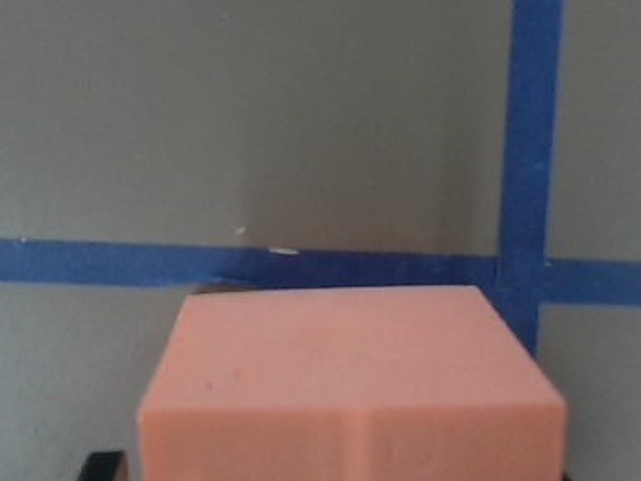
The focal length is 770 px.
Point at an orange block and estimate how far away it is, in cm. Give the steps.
Pixel: (353, 440)
Edges: (141, 442), (562, 442)
Apparent size = 562 - 141 = 421 px
Physical size ≈ 5.9 cm
Depth = focal length * physical size / apparent size = 770 * 5.9 / 421 = 10.8 cm
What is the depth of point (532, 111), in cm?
15.8
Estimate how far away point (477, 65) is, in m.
0.157
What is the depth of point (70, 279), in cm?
17.1
